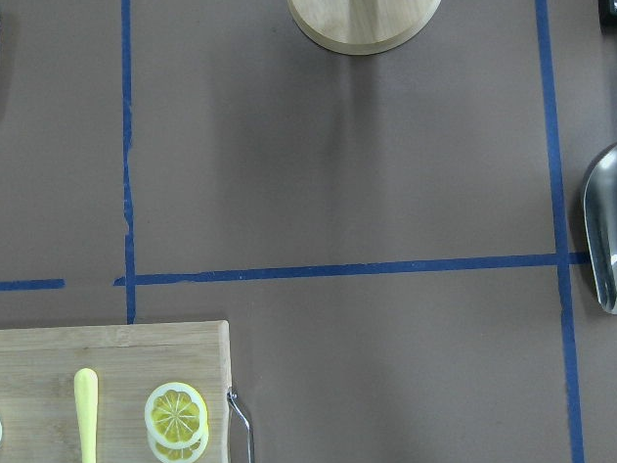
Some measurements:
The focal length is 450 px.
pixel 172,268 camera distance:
0.445 m
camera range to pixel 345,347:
0.417 m
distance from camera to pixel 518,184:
0.401 m
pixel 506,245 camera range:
0.400 m
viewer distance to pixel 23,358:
0.446 m
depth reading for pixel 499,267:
0.400 m
